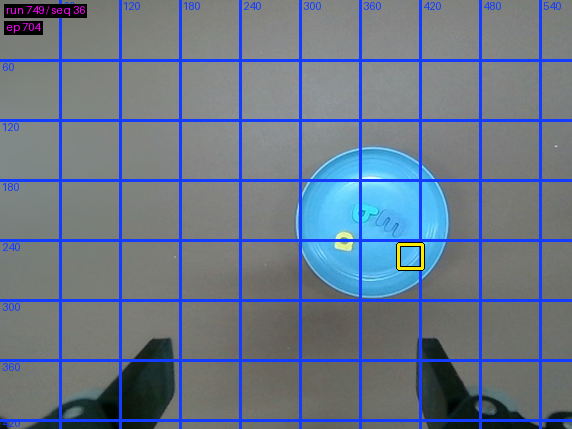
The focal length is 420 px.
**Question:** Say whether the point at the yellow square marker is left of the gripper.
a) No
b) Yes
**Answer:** a

